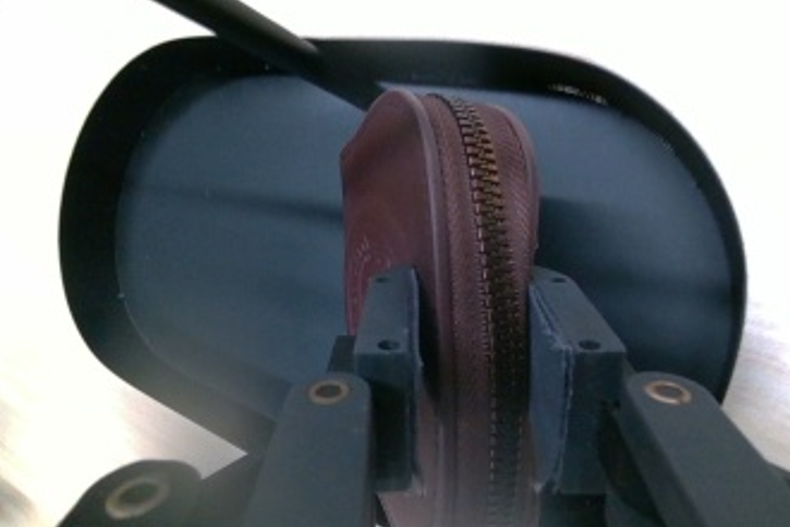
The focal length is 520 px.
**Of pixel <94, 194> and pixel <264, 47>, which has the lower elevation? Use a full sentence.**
The one that's lower is pixel <94, 194>.

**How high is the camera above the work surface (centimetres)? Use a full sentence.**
The lens's height over the work surface is 17.0 cm.

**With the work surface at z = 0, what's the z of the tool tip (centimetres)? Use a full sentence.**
To bring its tips level with the work surface, the hand must descend 6.6 cm.

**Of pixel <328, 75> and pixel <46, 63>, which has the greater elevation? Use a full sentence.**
The one that's higher is pixel <328, 75>.

